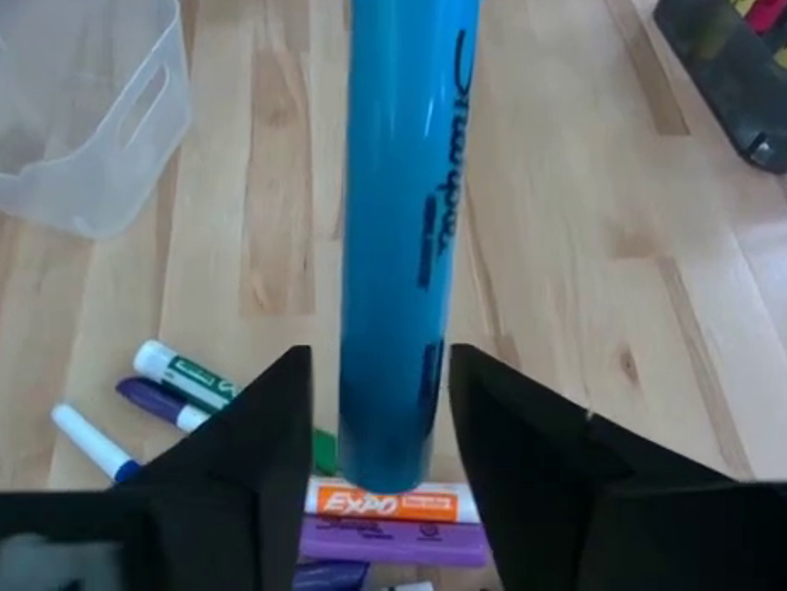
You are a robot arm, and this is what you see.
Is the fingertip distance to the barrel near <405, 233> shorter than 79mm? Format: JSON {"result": true}
